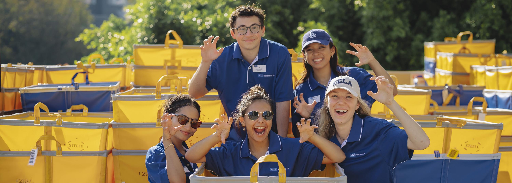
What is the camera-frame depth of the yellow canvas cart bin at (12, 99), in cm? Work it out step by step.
Edges: (2, 86), (2, 112)
Actual span parallel to the image plane ~ 35.5 cm
Apparent span = 112 - 86 = 26 px
Focal length ~ 390 px
Depth = focal length * actual span / apparent span = 390 * 35.5 / 26 = 532.5 cm
